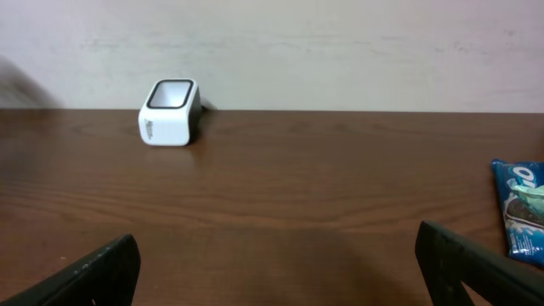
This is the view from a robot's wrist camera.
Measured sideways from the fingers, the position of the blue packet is 32.2 centimeters right.
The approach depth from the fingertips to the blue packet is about 23.8 centimeters.
